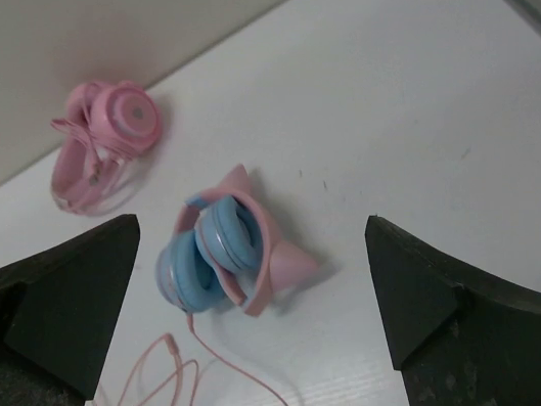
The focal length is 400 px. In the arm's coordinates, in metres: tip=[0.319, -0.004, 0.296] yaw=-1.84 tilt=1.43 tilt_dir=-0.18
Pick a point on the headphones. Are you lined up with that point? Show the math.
Headphones: at (226, 254)
Spot straight below the gripper: (411, 333)
Error right in the image: about -0.150 m
Error up in the image: about 0.074 m
Image right, in the arm's axes = (cos(yaw), sin(yaw)) = (cos(-1.84), sin(-1.84)) = (-0.266, -0.964)
Image up, in the arm's axes = (-sin(yaw), cos(yaw)) = (0.964, -0.266)
Move = error right * image right + error up * image up = -0.150 * (-0.266, -0.964) + 0.074 * (0.964, -0.266) = (0.111, 0.125) m
Goal = tip + move = (0.319, -0.004) + (0.111, 0.125) = (0.430, 0.121) m
Distance to move = sqrt(0.111^2 + 0.125^2) = 0.167 m
Lined up (within 0.02 m)? 0.167 >= 0.02, so no
